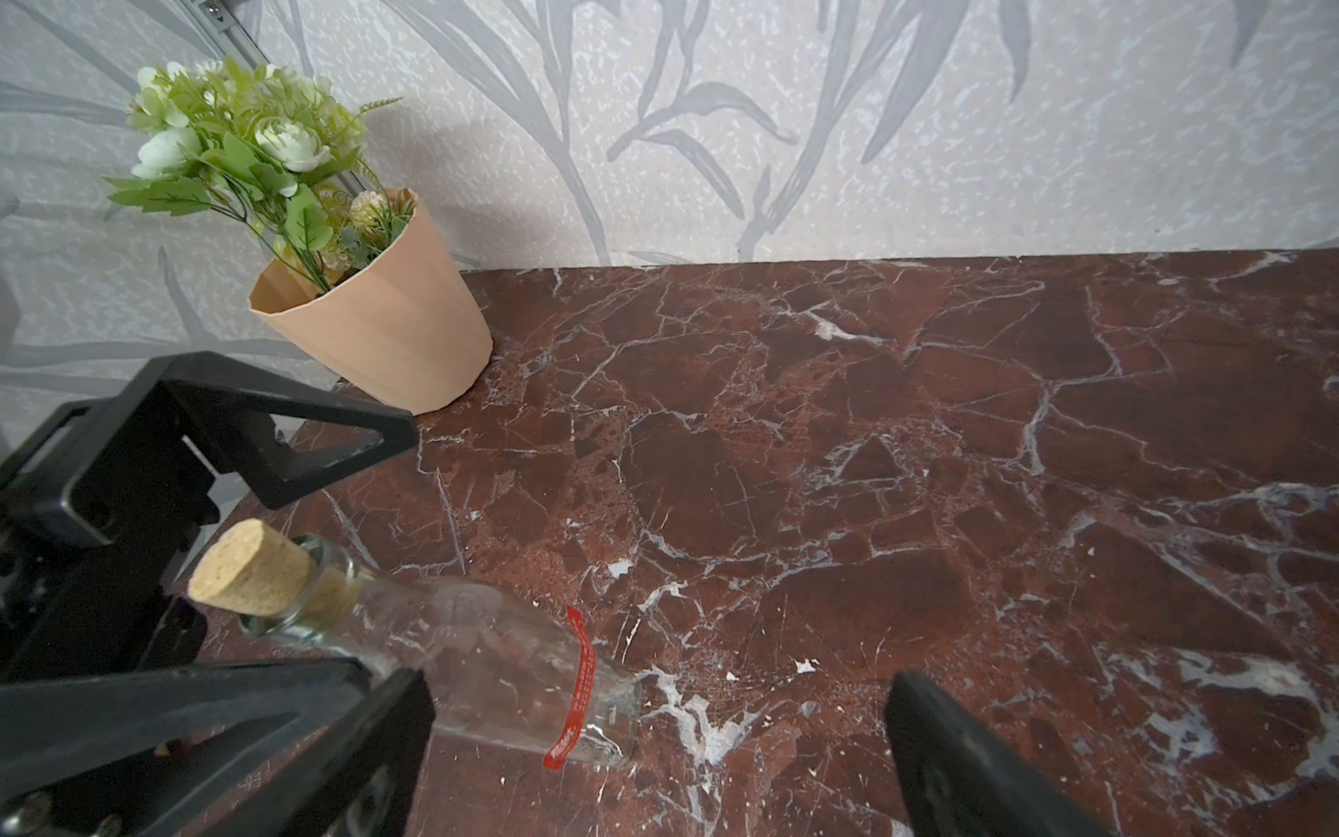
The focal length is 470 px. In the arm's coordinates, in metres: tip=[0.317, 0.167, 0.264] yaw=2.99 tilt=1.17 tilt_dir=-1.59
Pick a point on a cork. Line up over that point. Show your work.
Cork: at (253, 570)
Spot straight below the gripper: (785, 786)
Gap right in the picture ≈ -0.109 m
Gap up in the picture ≈ 0.030 m
Picture right, in the arm's axes = (cos(yaw), sin(yaw)) = (cos(2.99), sin(2.99)) = (-0.989, 0.151)
Picture up, in the arm's axes = (-sin(yaw), cos(yaw)) = (-0.151, -0.989)
Move = gap right × picture right + gap up × picture up = -0.109 × (-0.989, 0.151) + 0.030 × (-0.151, -0.989) = (0.103, -0.046) m
Goal = tip + move = (0.317, 0.167) + (0.103, -0.046) = (0.420, 0.121) m
Distance to move = √(0.103² + (-0.046)²) = 0.113 m
Already lined up (within 0.02 m)? 0.113 ≥ 0.02, so no
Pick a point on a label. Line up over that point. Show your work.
Label: at (579, 719)
Spot straight below the gripper: (785, 786)
Gap right in the picture ≈ -0.080 m
Gap up in the picture ≈ 0.018 m
Picture right, in the arm's axes = (cos(yaw), sin(yaw)) = (cos(2.99), sin(2.99)) = (-0.989, 0.151)
Picture up, in the arm's axes = (-sin(yaw), cos(yaw)) = (-0.151, -0.989)
Move = gap right × picture right + gap up × picture up = -0.080 × (-0.989, 0.151) + 0.018 × (-0.151, -0.989) = (0.076, -0.030) m
Goal = tip + move = (0.317, 0.167) + (0.076, -0.030) = (0.393, 0.137) m
Distance to move = √(0.076² + (-0.030)²) = 0.082 m
Already lined up (within 0.02 m)? 0.082 ≥ 0.02, so no
